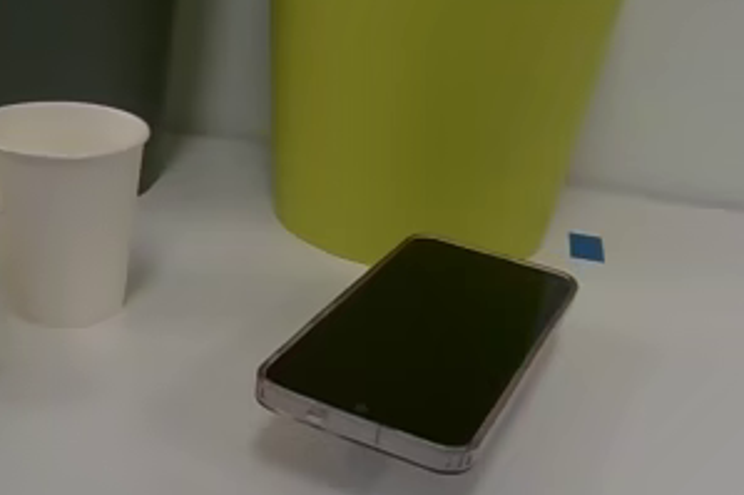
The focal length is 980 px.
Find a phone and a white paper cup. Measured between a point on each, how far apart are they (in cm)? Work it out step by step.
Phone: pixel (429, 354), depth: about 35.7 cm
White paper cup: pixel (63, 200), depth: about 39.0 cm
Difference in the image plane: about 15.4 cm
Depth difference = 39.0 - 35.7 = 3.3 cm
Straight-line distance = sqrt(difference in the image plane^2 + depth difference^2) = sqrt(15.4^2 + 3.3^2) = 15.7 cm
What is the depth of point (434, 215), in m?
0.498
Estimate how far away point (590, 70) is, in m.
0.486
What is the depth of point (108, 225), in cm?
41.0
